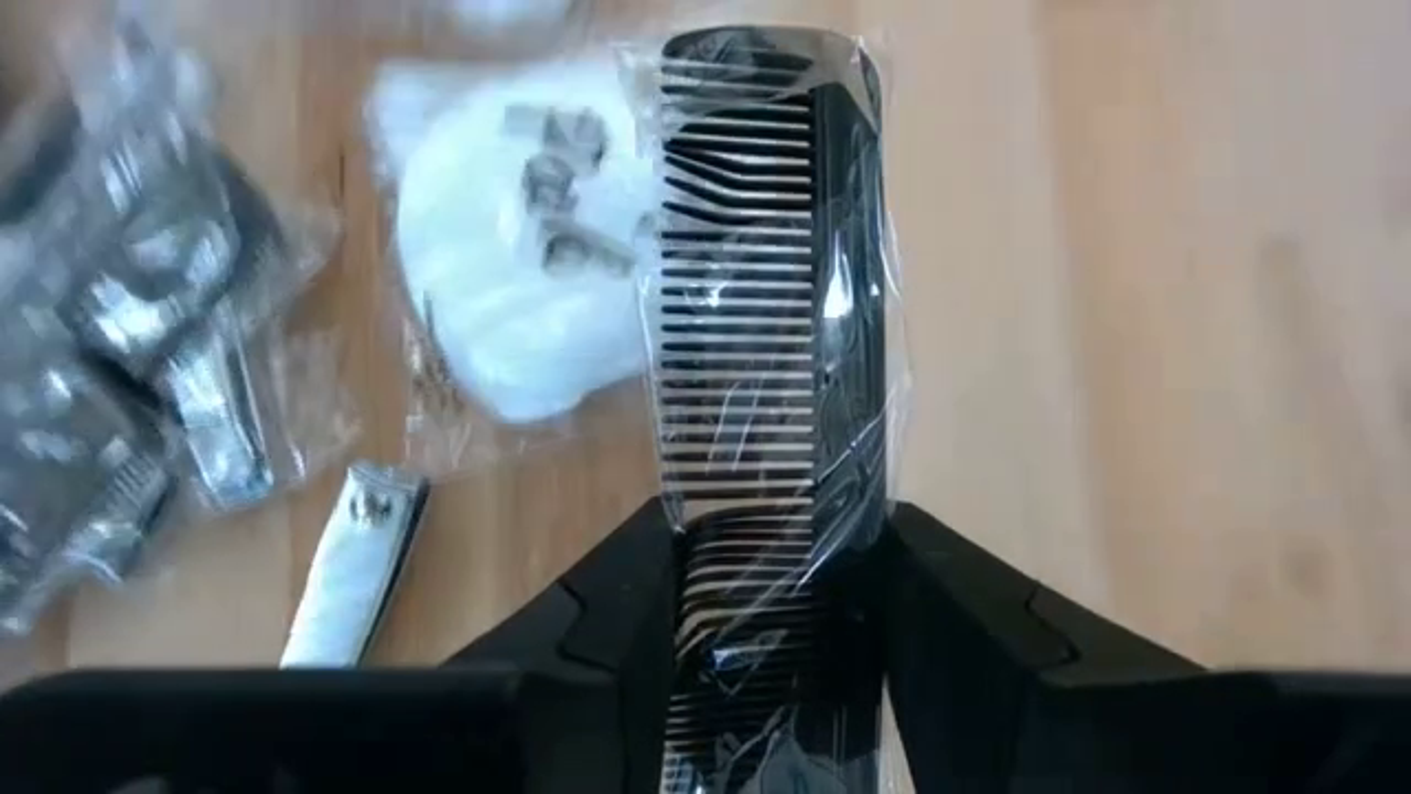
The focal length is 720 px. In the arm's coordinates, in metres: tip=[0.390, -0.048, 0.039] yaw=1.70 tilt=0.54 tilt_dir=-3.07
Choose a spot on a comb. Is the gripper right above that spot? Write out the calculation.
Comb: pixel (761, 199)
Where the gripper would land: (774, 522)
Offset right in the picture ≈ -0.005 m
Offset up in the picture ≈ 0.040 m
Picture right, in the arm's axes = (cos(yaw), sin(yaw)) = (cos(1.70), sin(1.70)) = (-0.129, 0.992)
Picture up, in the arm's axes = (-sin(yaw), cos(yaw)) = (-0.992, -0.129)
Move = offset right * picture right + offset up * picture up = -0.005 * (-0.129, 0.992) + 0.040 * (-0.992, -0.129) = (-0.039, -0.010) m
Goal = tip + move = (0.390, -0.048) + (-0.039, -0.010) = (0.351, -0.058) m
Length of the move = sqrt((-0.039)^2 + (-0.010)^2) = 0.040 m
Lined up (within 0.02 m)? 0.040 >= 0.02, so no
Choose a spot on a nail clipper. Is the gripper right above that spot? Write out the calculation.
Nail clipper: pixel (353, 578)
Where the gripper would land: (774, 522)
Offset right in the picture ≈ -0.078 m
Offset up in the picture ≈ -0.011 m
Picture right, in the arm's axes = (cos(yaw), sin(yaw)) = (cos(1.70), sin(1.70)) = (-0.129, 0.992)
Picture up, in the arm's axes = (-sin(yaw), cos(yaw)) = (-0.992, -0.129)
Move = offset right * picture right + offset up * picture up = -0.078 * (-0.129, 0.992) + (-0.011) * (-0.992, -0.129) = (0.021, -0.076) m
Goal = tip + move = (0.390, -0.048) + (0.021, -0.076) = (0.411, -0.124) m
Length of the move = sqrt(0.021^2 + (-0.076)^2) = 0.079 m
Lined up (within 0.02 m)? 0.079 >= 0.02, so no
